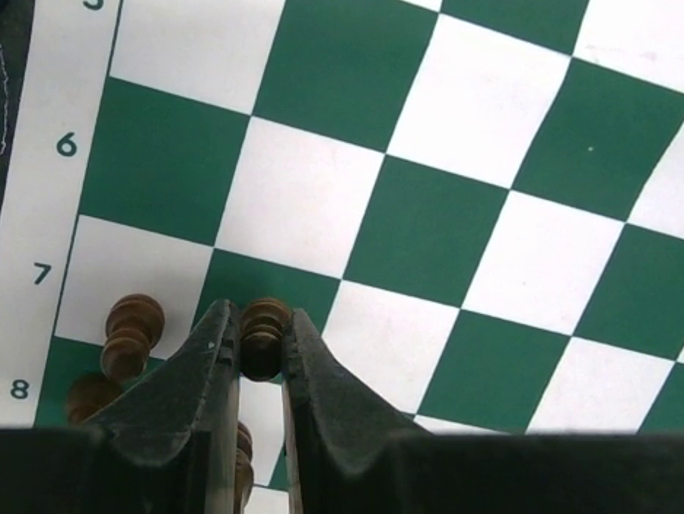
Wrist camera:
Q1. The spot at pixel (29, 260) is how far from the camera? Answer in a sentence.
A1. The distance between the lens and the spot at pixel (29, 260) is 6 in.

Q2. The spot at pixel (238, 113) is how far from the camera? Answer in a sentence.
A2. The distance between the lens and the spot at pixel (238, 113) is 6 in.

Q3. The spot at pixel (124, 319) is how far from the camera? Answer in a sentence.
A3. The distance between the lens and the spot at pixel (124, 319) is 6 in.

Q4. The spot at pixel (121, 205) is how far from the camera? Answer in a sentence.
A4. The distance between the lens and the spot at pixel (121, 205) is 6 in.

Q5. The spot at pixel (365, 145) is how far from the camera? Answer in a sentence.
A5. The distance between the lens and the spot at pixel (365, 145) is 7 in.

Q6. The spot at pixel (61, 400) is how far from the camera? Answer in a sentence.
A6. The distance between the lens and the spot at pixel (61, 400) is 7 in.

